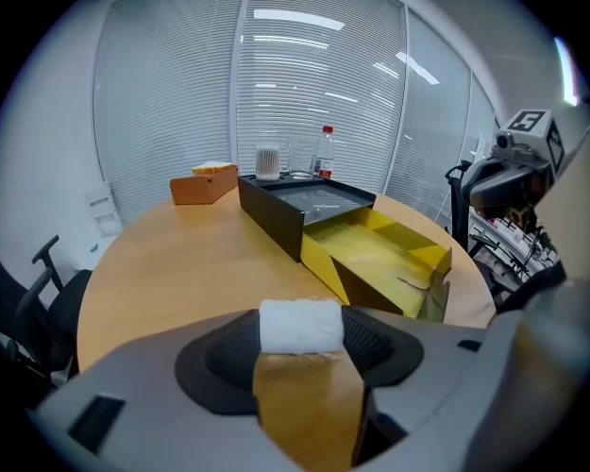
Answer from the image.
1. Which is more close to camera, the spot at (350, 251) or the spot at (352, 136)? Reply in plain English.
The spot at (350, 251) sits closer.
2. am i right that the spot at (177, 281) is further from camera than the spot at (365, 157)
No
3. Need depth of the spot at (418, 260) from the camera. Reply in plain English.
Close to 21.7 centimeters.
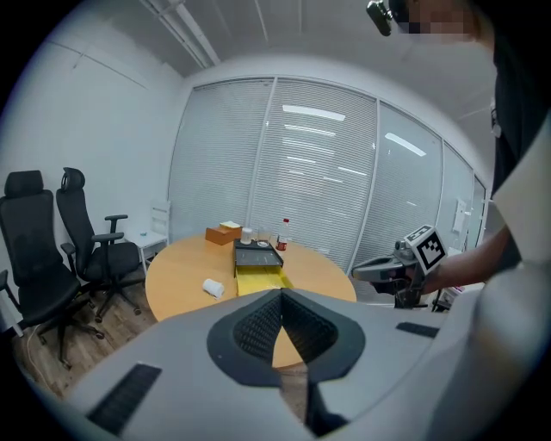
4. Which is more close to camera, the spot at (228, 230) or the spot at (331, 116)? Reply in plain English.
The spot at (228, 230) sits closer.
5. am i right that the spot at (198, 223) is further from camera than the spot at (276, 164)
Yes
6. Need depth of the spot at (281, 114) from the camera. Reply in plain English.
Close to 104.0 centimeters.
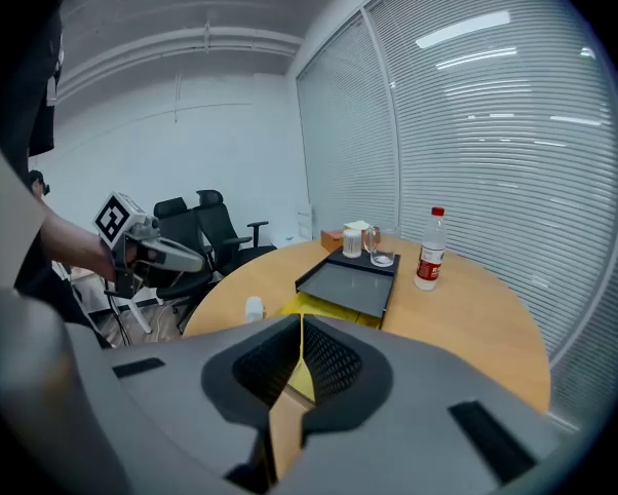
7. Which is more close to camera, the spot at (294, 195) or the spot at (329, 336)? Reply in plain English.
The spot at (329, 336) sits closer.
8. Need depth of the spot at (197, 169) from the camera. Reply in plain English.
Close to 131.5 centimeters.
